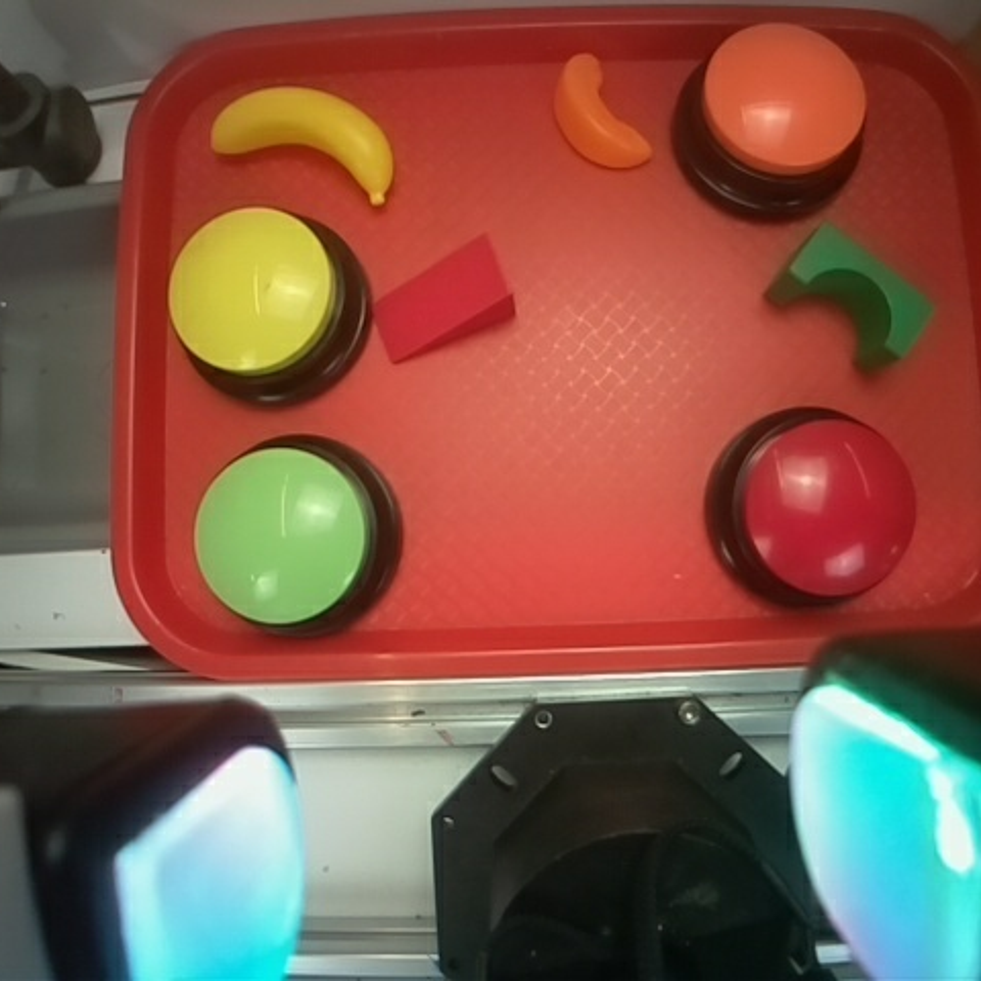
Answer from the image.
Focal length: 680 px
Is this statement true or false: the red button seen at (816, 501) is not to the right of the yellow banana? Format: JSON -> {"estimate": "false"}
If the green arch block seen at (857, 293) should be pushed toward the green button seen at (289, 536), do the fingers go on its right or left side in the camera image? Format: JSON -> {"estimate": "right"}
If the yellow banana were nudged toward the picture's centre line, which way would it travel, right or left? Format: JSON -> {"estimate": "right"}
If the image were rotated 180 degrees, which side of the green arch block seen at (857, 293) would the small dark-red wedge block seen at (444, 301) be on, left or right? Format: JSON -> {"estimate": "right"}
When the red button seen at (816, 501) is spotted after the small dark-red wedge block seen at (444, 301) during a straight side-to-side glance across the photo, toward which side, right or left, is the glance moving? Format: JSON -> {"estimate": "right"}
